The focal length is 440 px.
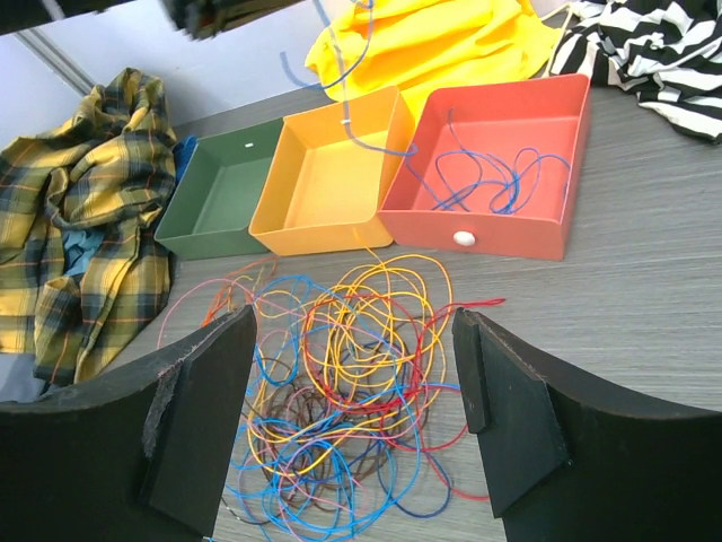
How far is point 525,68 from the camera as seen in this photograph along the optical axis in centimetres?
56.3

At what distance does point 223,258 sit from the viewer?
2.107 feet

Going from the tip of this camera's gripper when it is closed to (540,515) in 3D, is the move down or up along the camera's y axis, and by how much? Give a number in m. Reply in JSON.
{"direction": "down", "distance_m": 0.029}

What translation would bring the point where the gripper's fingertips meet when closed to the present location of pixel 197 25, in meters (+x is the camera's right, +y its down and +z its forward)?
(-0.086, -0.150, 0.086)

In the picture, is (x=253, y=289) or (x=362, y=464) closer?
(x=362, y=464)

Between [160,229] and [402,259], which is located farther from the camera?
[160,229]

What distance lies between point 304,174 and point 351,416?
0.370 meters

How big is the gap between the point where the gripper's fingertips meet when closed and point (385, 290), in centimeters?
34.7

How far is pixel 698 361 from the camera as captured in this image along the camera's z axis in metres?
0.340

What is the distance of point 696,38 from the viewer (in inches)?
16.71

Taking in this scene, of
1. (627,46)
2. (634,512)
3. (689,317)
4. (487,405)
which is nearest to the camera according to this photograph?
(634,512)

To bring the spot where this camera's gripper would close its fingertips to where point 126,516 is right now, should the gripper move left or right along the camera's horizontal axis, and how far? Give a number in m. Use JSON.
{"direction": "left", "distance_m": 0.038}

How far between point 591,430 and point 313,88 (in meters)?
0.806

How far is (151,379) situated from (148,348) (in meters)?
0.594

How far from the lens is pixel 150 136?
27.90 inches

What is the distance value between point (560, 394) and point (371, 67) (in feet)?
1.937

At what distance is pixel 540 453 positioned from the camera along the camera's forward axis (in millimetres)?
83

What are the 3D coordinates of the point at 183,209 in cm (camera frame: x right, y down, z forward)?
(-28.1, -9.5, 68.9)

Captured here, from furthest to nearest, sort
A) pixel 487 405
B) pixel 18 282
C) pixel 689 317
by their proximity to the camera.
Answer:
pixel 18 282 → pixel 689 317 → pixel 487 405

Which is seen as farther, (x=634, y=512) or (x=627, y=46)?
(x=627, y=46)

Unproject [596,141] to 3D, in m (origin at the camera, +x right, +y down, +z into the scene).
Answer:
(0.256, -0.141, 0.480)

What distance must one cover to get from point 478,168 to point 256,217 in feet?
0.926

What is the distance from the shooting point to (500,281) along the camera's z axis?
1.455ft

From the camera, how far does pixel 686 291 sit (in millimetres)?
368

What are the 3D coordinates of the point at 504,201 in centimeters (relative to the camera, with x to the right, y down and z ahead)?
(15.7, -7.6, 48.7)

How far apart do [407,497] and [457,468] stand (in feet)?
0.163

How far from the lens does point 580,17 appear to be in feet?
1.880
